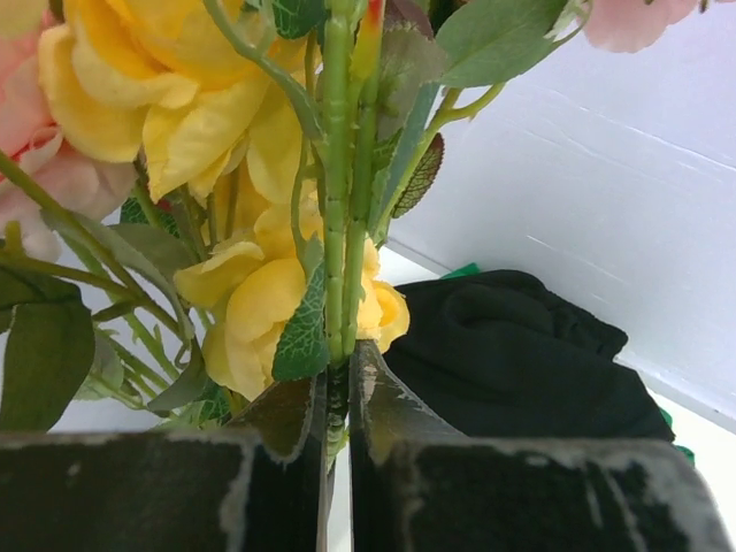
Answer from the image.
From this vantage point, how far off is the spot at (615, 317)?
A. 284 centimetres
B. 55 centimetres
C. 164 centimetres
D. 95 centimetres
B. 55 centimetres
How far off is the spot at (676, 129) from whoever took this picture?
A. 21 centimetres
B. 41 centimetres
B. 41 centimetres
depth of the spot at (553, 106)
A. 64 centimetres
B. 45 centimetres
B. 45 centimetres
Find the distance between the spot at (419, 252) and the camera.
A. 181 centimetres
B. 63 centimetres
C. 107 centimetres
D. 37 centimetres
B. 63 centimetres
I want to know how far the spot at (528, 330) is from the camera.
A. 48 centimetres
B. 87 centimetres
A. 48 centimetres
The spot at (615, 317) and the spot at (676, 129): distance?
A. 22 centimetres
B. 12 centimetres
A. 22 centimetres
